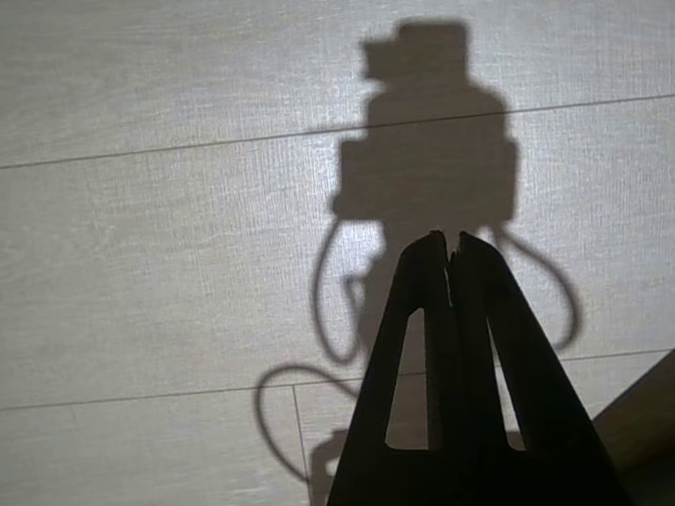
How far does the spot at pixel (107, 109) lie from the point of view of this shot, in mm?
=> 508
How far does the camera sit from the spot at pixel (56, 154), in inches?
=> 20.4
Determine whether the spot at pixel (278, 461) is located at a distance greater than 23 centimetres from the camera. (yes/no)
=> Yes.
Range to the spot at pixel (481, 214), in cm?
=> 49.3
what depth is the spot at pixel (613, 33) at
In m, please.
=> 0.459
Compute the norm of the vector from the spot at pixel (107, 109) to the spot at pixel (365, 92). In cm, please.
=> 19.3
